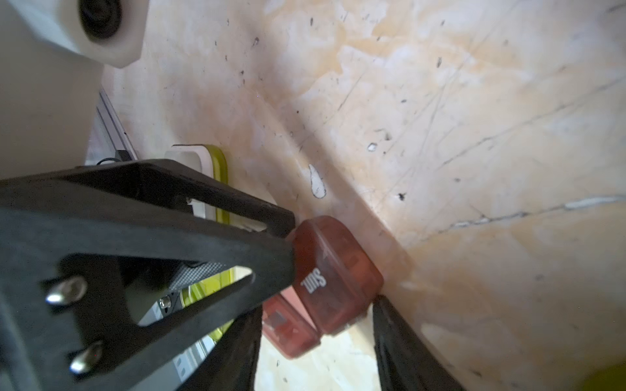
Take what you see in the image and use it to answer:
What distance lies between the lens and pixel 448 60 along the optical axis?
0.238 feet

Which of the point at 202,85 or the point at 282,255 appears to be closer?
the point at 282,255

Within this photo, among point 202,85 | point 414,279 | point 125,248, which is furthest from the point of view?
point 202,85

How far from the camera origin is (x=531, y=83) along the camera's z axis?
6.2 centimetres

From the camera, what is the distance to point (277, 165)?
0.407ft

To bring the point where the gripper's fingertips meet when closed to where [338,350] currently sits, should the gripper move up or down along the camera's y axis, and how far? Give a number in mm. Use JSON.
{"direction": "down", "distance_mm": 27}

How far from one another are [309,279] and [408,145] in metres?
0.063

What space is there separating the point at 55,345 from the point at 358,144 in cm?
11.3

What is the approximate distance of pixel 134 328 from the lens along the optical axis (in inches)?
3.08

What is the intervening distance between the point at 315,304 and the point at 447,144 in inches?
2.97

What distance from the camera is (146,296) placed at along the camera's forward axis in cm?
10.8

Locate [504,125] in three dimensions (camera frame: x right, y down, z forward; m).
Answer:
(0.058, -0.019, 0.066)

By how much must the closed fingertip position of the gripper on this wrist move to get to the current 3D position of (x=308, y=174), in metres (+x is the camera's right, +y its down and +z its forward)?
(-0.004, -0.059, 0.017)

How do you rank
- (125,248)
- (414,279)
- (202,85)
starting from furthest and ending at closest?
(202,85), (414,279), (125,248)

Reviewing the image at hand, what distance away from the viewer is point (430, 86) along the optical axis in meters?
0.076

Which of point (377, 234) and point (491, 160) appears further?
point (377, 234)

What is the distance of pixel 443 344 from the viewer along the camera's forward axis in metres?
0.084

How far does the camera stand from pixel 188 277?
0.120 m

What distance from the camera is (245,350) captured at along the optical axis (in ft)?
0.258

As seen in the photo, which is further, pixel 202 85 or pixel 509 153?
pixel 202 85

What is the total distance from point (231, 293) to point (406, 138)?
0.083 meters

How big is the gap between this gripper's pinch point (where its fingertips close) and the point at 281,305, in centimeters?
1.6

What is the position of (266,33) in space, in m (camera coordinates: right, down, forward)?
(-0.026, -0.079, 0.117)

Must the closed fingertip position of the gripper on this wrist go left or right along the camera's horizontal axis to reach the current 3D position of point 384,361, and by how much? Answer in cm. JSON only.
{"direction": "right", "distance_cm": 2.7}

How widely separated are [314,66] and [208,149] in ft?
0.295

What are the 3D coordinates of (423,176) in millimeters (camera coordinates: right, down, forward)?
(40, -5, 81)
